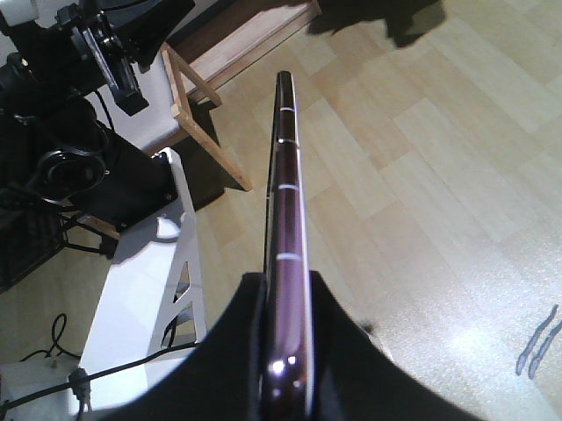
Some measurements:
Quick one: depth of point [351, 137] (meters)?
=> Approximately 1.366 meters
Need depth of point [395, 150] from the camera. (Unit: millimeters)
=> Approximately 1272 millimeters
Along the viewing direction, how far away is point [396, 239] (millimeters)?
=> Approximately 1190 millimeters
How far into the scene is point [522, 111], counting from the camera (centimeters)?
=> Approximately 114.8 centimeters
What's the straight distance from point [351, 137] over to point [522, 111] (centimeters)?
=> Approximately 46.1 centimeters
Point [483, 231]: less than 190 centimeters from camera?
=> Yes
